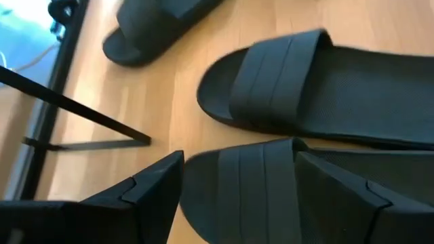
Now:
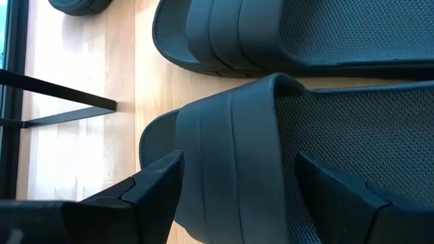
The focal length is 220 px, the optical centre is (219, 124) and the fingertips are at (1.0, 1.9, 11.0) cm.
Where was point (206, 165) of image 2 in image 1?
[243, 194]
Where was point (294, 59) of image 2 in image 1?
[301, 127]
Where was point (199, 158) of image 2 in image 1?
[238, 189]
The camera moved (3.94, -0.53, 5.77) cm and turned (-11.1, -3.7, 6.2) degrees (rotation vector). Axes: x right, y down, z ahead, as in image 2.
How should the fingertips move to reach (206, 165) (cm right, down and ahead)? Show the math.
Same point in image 1: (243, 194)
Lens distortion: small
With the camera's turn undone = (243, 194) rotated by (11.1, 3.7, -6.2) degrees = (261, 146)
Shift in x = 261 − 206 = 55 px
Pixels from centre = 261 − 219 = 42 px
Depth = (focal length × move right − pixels from centre × move ahead) ÷ shift = (220 × 3.94 − 42 × 5.77) ÷ 55 = (866.8 − 242.34) ÷ 55 = 624.46 ÷ 55 = 11.4 cm
Right of the camera = (x − centre x) × depth ÷ focal length = (206 − 219) × 11.4 ÷ 220 = -0.7 cm
Down from the camera = (y − centre y) × depth ÷ focal length = (165 − 124) × 11.4 ÷ 220 = 2.1 cm
Offset = (right, down, depth) − fingertips = (-0.7, 2.1, 11.4) − (1.0, 1.9, 11.0) = (-1.7, 0.2, 0.4) cm
Between the fingers? yes
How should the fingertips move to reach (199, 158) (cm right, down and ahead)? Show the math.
Same point in image 1: (238, 189)
Lens distortion: small
With the camera's turn undone = (238, 189) rotated by (11.1, 3.7, -6.2) degrees = (256, 142)
Shift in x = 256 − 199 = 57 px
Pixels from centre = 256 − 219 = 37 px
Depth = (focal length × move right − pixels from centre × move ahead) ÷ shift = (220 × 3.94 − 37 × 5.77) ÷ 57 = (866.8 − 213.49) ÷ 57 = 653.31 ÷ 57 = 11.5 cm
Right of the camera = (x − centre x) × depth ÷ focal length = (199 − 219) × 11.5 ÷ 220 = -1.0 cm
Down from the camera = (y − centre y) × depth ÷ focal length = (158 − 124) × 11.5 ÷ 220 = 1.8 cm
Offset = (right, down, depth) − fingertips = (-1.0, 1.8, 11.5) − (1.0, 1.9, 11.0) = (-2.0, -0.1, 0.5) cm
Between the fingers? maybe
